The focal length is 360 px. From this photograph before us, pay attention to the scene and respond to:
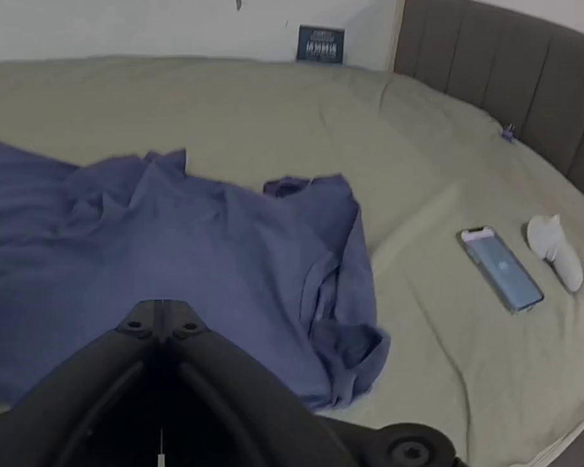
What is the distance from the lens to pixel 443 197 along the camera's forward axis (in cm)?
53.9

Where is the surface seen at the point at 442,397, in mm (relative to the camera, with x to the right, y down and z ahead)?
(140, 146, 297)

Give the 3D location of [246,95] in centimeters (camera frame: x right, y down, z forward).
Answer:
(-9.1, -29.6, 74.3)

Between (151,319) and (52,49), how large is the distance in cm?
122.2

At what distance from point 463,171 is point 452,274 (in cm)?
26.8

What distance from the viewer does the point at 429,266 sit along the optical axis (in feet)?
1.398

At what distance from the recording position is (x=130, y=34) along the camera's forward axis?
0.942 metres

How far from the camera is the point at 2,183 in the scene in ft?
1.156

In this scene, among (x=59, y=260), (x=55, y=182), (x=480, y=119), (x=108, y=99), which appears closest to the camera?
(x=59, y=260)

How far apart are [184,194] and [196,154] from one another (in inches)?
4.46

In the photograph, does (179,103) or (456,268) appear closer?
(456,268)

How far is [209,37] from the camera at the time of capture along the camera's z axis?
103.7 centimetres

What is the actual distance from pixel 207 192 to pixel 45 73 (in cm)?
65.7

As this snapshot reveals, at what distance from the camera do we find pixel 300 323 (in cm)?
31.9

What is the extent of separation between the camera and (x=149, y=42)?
979mm

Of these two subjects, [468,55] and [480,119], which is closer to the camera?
[480,119]

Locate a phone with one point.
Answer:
(500, 267)

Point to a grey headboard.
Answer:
(561, 91)

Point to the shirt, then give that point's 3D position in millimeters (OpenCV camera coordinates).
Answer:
(84, 252), at (-198, 26, 316)

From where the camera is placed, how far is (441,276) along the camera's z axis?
1.368 feet
